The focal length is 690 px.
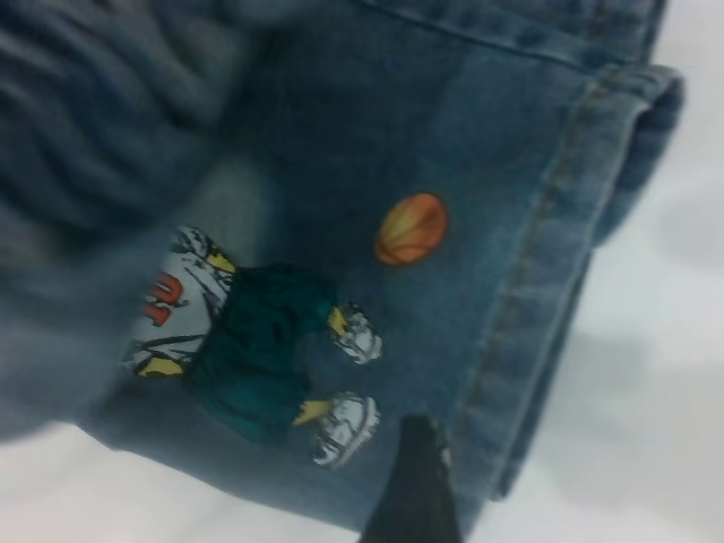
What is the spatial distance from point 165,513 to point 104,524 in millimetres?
34

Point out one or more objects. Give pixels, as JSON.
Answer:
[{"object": "stitched hem", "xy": [543, 260]}]

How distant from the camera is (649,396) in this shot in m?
0.25

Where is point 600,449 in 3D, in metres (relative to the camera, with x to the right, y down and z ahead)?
(0.088, 0.062, 0.251)

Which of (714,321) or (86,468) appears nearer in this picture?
(714,321)

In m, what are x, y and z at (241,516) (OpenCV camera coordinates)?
(-0.049, 0.103, 0.298)

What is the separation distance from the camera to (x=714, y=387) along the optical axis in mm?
237

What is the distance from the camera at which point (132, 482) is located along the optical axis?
31.8cm

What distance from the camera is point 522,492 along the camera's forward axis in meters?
0.26

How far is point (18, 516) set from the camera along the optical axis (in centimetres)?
33.4

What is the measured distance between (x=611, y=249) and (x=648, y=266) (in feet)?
0.04

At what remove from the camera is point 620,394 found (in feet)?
0.82

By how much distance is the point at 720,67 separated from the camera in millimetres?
240

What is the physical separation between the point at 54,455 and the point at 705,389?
28.3 centimetres

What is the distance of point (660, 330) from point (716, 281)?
2.5cm

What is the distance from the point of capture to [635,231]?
24.9cm
